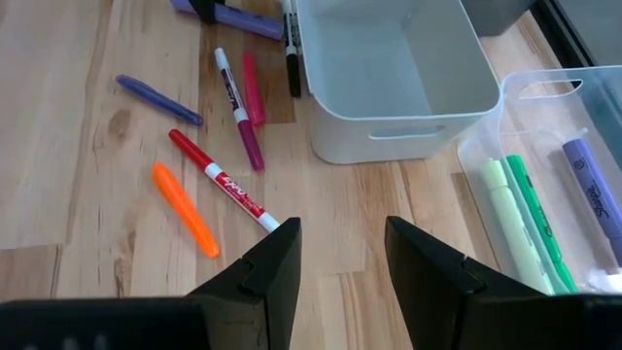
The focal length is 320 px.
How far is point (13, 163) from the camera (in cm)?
24.4
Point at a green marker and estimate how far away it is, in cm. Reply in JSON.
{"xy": [542, 225], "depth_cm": 25.2}
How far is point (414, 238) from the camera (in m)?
0.086
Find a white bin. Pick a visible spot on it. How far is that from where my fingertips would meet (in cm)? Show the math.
Where the fingertips would meet: at (348, 229), depth ≈ 10.9 cm
White bin: at (404, 87), depth ≈ 31.4 cm
Ahead = object depth - fingertip depth = 31.4 - 10.9 = 20.5 cm
Right of the fingertips ≈ 7.6 cm
Down from the fingertips ≈ -10.7 cm
Straight-line distance = √(ahead² + right² + down²) = √(20.5² + 7.6² + (-10.7)²) = 24.3 cm
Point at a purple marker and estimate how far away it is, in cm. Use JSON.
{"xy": [597, 191], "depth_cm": 27.7}
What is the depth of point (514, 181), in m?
0.255
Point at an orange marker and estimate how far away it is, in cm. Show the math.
Position in the image: (165, 180)
Opposite edges: (154, 165), (216, 257)
Span in the image = √((216 - 154)² + (257 - 165)²) = 111 px
Physical span ≈ 8.8 cm
Distance from the camera = focal length · physical span / span in the image = 320 · 8.8 / 111 = 25.4 cm
